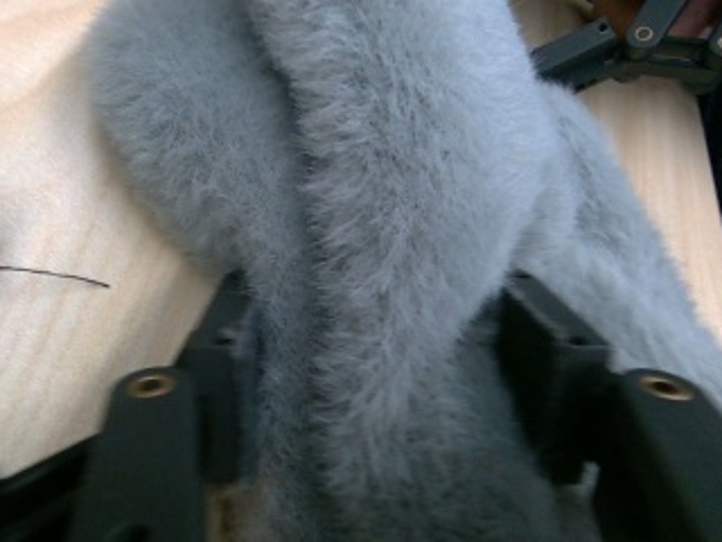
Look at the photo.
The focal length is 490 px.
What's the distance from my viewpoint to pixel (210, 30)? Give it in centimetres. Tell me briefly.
The range from the camera to pixel (210, 30) is 9.7 cm.
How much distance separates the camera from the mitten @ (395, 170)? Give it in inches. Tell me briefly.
From the viewpoint of this photo, the mitten @ (395, 170) is 3.4 in away.
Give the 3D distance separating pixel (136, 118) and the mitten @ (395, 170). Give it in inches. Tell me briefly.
Pixel (136, 118) and the mitten @ (395, 170) sit about 2.0 in from each other.
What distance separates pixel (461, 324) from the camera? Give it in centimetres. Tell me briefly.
The depth of pixel (461, 324) is 8.8 cm.
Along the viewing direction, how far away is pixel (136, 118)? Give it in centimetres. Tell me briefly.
From the lens, pixel (136, 118) is about 9.3 cm away.
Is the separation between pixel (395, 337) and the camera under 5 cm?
no
